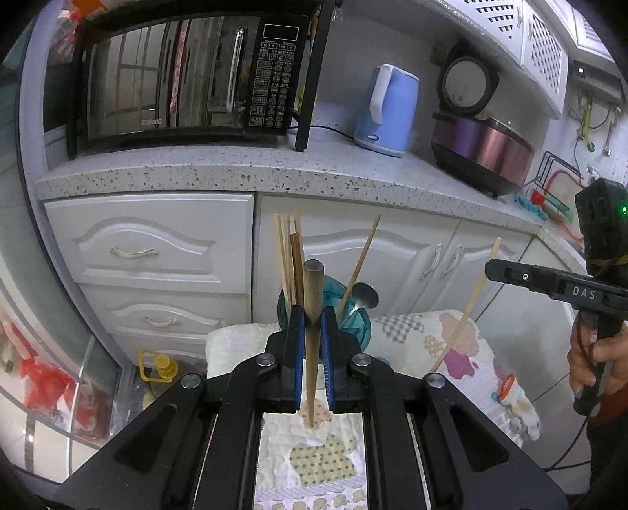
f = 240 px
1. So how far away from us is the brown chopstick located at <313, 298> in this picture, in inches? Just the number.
4.4
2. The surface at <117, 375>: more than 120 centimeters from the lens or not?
nope
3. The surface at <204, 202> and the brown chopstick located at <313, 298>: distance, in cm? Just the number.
28.8
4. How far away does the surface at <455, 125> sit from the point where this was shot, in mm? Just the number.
527
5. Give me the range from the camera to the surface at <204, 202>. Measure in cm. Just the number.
33.1
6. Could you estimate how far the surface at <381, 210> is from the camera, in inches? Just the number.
16.3
